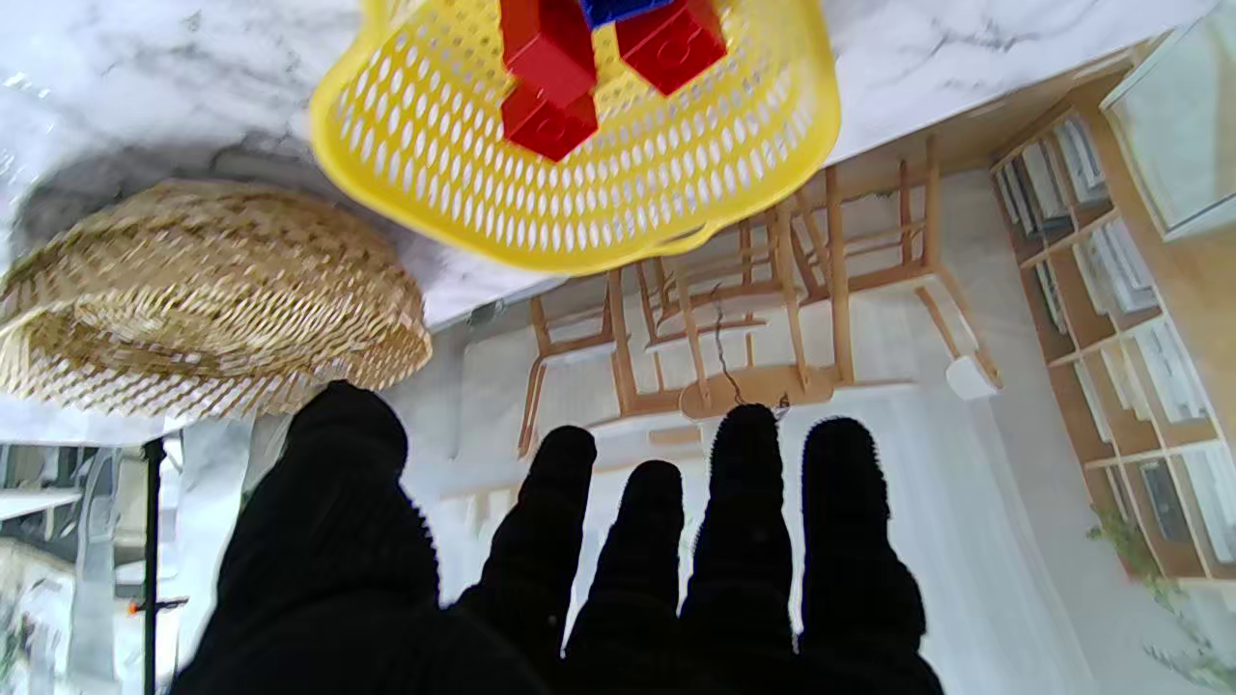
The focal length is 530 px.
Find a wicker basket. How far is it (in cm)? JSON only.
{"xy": [174, 268], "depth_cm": 24.6}
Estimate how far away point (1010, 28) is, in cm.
24.5
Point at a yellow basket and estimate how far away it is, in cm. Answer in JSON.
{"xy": [692, 157], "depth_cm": 25.6}
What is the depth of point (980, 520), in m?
0.54
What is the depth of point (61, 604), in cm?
148.8
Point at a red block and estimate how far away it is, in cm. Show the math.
Pixel: (671, 40)
Endpoints: (627, 64), (722, 29)
Size in the image = √((722 − 627)² + (64 − 29)²) = 101 px
Actual size ≈ 3.8 cm
Depth = focal length × actual size / size in the image = 530 × 3.8 / 101 = 19.9 cm
